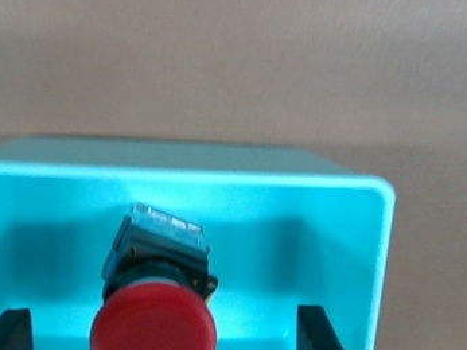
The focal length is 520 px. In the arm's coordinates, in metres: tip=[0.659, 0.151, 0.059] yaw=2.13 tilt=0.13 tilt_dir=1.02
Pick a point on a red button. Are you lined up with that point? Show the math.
Red button: pixel (152, 341)
Where the gripper would land: (166, 325)
Gap right in the image ≈ -0.004 m
Gap up in the image ≈ 0.004 m
Image right, in the arm's axes = (cos(yaw), sin(yaw)) = (cos(2.13), sin(2.13)) = (-0.531, 0.848)
Image up, in the arm's axes = (-sin(yaw), cos(yaw)) = (-0.848, -0.531)
Move = gap right * image right + gap up * image up = -0.004 * (-0.531, 0.848) + 0.004 * (-0.848, -0.531) = (-0.001, -0.006) m
New position = tip + move = (0.659, 0.151) + (-0.001, -0.006) = (0.658, 0.145) m
Length of the move = sqrt((-0.001)^2 + (-0.006)^2) = 0.006 m
Lined up (within 0.02 m)? 0.006 < 0.02, so yes
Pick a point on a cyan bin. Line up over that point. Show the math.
Cyan bin: pixel (155, 170)
Where the gripper would land: (166, 325)
Gap right in the image ≈ -0.001 m
Gap up in the image ≈ 0.050 m
Image right, in the arm's axes = (cos(yaw), sin(yaw)) = (cos(2.13), sin(2.13)) = (-0.531, 0.848)
Image up, in the arm's axes = (-sin(yaw), cos(yaw)) = (-0.848, -0.531)
Move = gap right * image right + gap up * image up = -0.001 * (-0.531, 0.848) + 0.050 * (-0.848, -0.531) = (-0.042, -0.027) m
New position = tip + move = (0.659, 0.151) + (-0.042, -0.027) = (0.617, 0.124) m
Length of the move = sqrt((-0.042)^2 + (-0.027)^2) = 0.050 m
Lined up already (within 0.02 m)? 0.050 >= 0.02, so no
